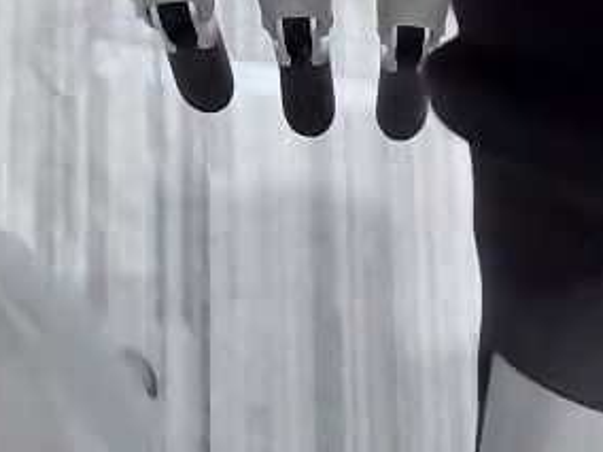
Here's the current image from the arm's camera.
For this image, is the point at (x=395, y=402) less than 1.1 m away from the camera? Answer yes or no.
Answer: yes
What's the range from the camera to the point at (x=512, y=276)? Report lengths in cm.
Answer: 6.7 cm
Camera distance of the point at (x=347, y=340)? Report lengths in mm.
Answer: 637 mm
